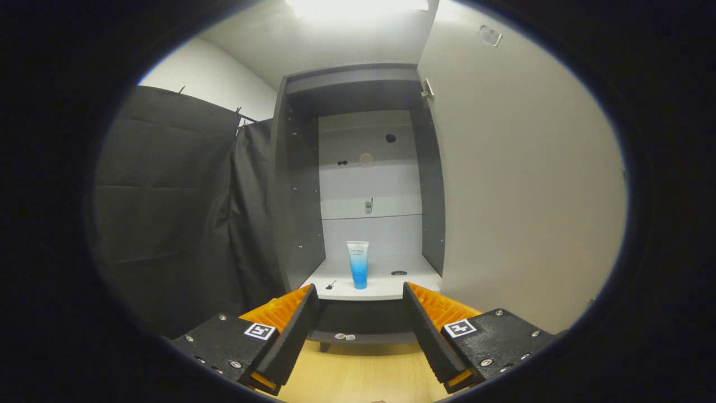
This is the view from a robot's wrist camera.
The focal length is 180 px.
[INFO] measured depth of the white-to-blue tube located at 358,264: 37.0 cm
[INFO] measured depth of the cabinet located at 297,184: 44.9 cm
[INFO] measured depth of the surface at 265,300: 81.0 cm
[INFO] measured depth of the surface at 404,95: 43.8 cm
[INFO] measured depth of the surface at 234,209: 84.5 cm
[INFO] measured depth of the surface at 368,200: 60.2 cm
